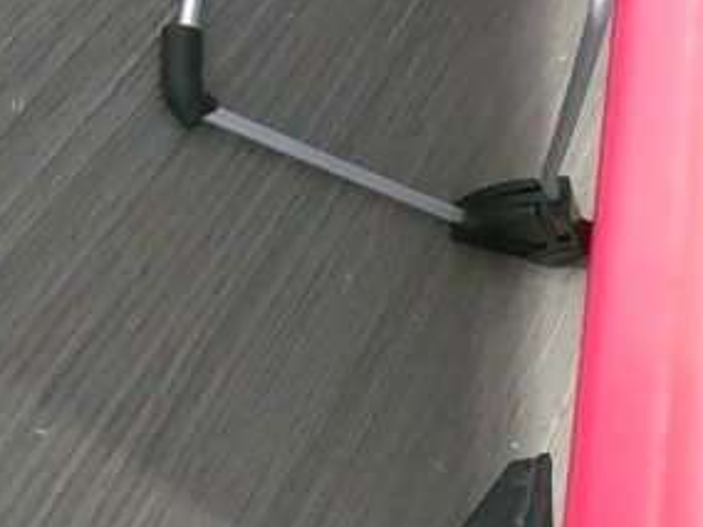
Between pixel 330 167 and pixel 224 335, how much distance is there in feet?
0.202

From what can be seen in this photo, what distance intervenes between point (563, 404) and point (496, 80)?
0.372 ft

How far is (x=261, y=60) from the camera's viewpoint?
0.318 m

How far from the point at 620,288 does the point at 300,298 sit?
9.51 inches

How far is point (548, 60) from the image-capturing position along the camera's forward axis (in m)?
0.390

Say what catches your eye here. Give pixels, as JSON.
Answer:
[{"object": "wire stand", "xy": [320, 159]}]

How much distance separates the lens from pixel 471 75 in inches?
14.34

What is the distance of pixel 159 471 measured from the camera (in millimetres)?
272

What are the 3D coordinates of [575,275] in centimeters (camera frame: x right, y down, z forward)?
(7.9, 0.4, 37.3)

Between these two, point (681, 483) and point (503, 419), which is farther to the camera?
point (503, 419)

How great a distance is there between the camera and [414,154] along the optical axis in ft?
1.121

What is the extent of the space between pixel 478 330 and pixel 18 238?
0.139 metres

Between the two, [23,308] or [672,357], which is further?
[23,308]

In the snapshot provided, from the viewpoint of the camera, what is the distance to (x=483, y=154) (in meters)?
0.359

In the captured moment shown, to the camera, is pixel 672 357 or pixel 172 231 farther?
pixel 172 231

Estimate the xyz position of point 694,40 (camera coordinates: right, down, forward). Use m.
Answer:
(0.023, -0.015, 0.071)

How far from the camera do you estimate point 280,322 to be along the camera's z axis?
301 mm

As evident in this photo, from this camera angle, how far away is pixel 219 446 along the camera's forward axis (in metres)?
0.282
